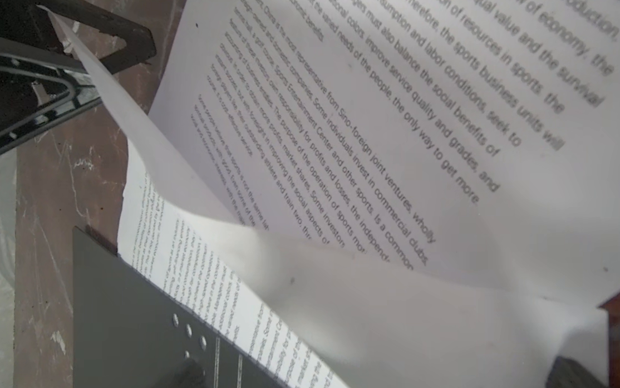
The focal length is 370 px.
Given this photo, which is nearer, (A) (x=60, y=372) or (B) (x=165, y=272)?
(B) (x=165, y=272)

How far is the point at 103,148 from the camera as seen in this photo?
1.063 feet

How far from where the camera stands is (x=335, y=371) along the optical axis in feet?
0.489

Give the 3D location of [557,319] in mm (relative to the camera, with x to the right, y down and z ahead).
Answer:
(62, 30, 89)

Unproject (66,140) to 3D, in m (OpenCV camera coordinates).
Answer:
(-0.226, -0.051, 0.399)

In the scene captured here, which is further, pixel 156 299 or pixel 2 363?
pixel 2 363

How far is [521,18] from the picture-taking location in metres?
0.088

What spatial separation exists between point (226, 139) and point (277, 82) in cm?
4.6

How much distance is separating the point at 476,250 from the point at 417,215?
21mm

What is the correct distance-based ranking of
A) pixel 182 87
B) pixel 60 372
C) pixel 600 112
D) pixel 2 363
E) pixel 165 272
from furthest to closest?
pixel 2 363, pixel 60 372, pixel 165 272, pixel 182 87, pixel 600 112

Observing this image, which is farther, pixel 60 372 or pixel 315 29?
pixel 60 372

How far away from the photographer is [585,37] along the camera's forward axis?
0.078 metres

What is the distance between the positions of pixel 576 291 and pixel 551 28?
2.42 inches

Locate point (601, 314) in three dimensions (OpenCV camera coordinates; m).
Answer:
(0.069, 0.027, 0.081)

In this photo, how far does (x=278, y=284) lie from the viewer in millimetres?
171

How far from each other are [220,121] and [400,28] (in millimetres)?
111

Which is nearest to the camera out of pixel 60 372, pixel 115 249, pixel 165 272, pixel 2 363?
pixel 165 272

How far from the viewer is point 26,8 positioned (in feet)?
0.738

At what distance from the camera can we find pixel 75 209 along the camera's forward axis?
1.265 ft

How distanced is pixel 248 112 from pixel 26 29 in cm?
14.5

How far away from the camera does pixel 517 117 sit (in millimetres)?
91

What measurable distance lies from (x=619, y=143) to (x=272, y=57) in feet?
0.434

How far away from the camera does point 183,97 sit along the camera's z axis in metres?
0.225
